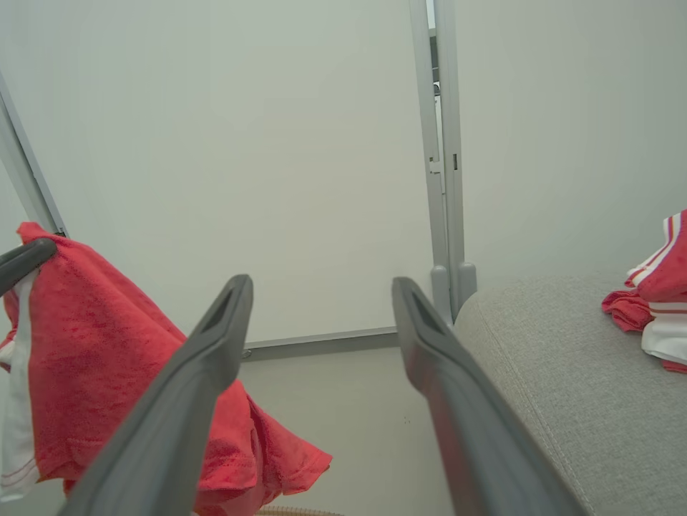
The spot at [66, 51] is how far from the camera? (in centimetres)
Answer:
72.3 cm
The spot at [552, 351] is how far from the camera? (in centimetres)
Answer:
38.9 cm
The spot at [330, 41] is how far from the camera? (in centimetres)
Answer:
73.0 cm
